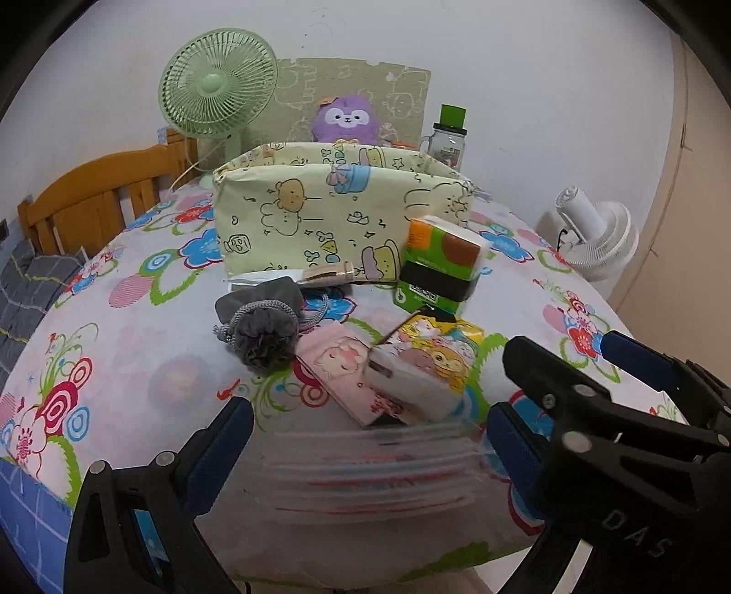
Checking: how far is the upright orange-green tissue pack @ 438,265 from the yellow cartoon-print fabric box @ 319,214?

0.090 m

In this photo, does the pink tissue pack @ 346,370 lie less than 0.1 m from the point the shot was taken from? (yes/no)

No

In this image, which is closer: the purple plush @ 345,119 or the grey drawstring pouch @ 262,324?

The grey drawstring pouch

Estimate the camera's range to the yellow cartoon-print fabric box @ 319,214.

0.187 m

